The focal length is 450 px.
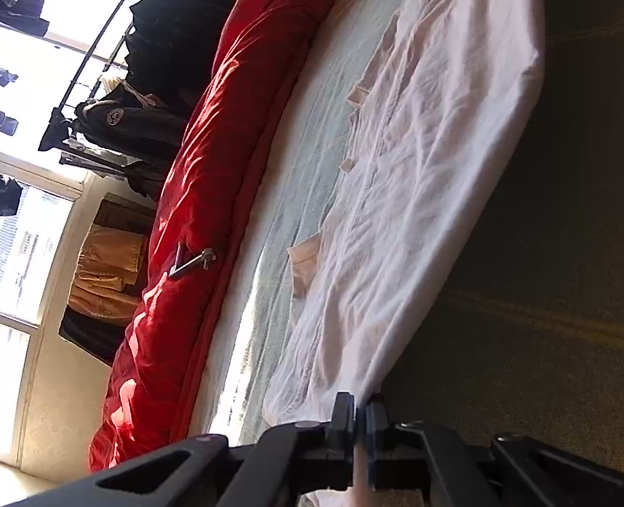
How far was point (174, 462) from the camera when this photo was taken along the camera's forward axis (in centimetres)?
8.1

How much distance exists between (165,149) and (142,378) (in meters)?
0.98

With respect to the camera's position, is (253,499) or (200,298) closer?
(253,499)

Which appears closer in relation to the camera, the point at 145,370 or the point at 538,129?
the point at 538,129

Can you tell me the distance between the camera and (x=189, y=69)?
1944 millimetres

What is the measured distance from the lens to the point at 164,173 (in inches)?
63.98

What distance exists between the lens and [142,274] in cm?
165.3

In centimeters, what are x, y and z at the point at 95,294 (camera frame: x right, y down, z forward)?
(-84.6, 13.8, 159.3)

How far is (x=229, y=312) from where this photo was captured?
2.032ft

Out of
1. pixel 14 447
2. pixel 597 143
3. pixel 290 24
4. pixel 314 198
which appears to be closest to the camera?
pixel 597 143

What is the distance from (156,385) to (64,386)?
178.5 centimetres

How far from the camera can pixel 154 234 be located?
0.97m

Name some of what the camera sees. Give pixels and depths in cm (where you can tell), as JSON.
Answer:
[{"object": "pale pink garment", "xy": [443, 133]}, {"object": "red duvet", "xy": [221, 181], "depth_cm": 71.8}, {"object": "rack", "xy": [112, 23]}]

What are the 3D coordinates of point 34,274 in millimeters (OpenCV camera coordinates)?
(-1492, 72, 2067)

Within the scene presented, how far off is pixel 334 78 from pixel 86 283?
1.41m

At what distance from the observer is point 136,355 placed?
710 mm

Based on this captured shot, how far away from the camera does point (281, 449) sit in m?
0.09

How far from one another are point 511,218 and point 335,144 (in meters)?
0.29
